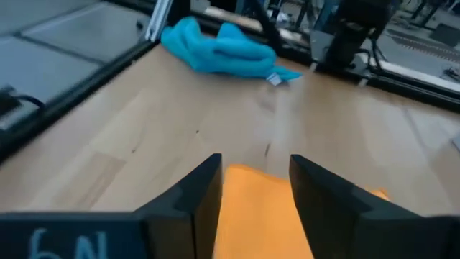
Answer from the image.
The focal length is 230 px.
the orange cloth @ column 259, row 208 L/R of the jaws: Right.
Wrist-cam up/down from the tool axis toward the orange cloth @ column 259, row 208: Down.
the orange cloth @ column 259, row 208 ahead of fingertips along the tool axis: 0.090 m.
